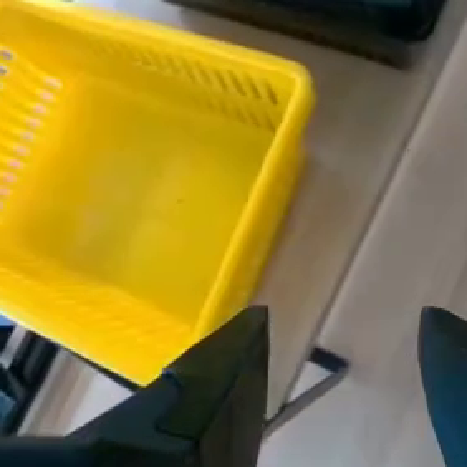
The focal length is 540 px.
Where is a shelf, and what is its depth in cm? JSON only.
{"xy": [95, 201], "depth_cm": 25.7}
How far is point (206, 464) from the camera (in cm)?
5.8
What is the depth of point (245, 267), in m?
0.196
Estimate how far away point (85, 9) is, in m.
0.208
